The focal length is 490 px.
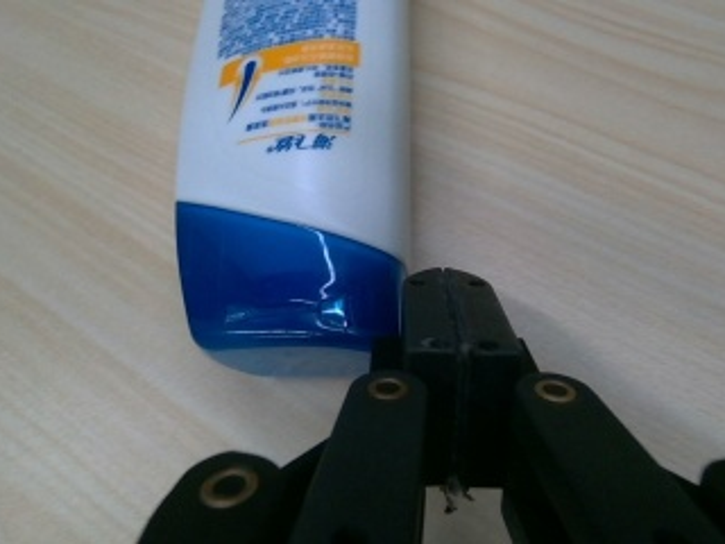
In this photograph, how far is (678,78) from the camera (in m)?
0.140

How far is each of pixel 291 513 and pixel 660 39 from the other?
0.168 meters

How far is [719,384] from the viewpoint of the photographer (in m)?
0.108

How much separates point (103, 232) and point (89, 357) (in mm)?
36

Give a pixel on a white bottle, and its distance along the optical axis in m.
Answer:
(293, 137), 0.115 m

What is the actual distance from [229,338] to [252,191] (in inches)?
1.31

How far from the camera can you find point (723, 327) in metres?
0.112

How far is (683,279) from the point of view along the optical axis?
118 mm

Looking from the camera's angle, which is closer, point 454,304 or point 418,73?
point 454,304

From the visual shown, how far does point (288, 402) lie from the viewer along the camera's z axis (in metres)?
0.120

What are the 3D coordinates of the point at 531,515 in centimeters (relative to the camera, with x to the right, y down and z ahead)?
(2.3, 3.3, 6.5)

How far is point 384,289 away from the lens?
0.091 m

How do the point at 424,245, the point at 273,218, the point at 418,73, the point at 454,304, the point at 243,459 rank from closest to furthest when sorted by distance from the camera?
1. the point at 243,459
2. the point at 454,304
3. the point at 273,218
4. the point at 424,245
5. the point at 418,73

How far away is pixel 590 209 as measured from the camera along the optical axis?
128 millimetres

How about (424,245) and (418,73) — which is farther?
(418,73)

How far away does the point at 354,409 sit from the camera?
0.068 meters

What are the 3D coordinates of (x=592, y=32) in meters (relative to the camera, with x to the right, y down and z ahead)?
(0.073, -0.076, 0.151)

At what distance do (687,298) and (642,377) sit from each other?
0.024 metres
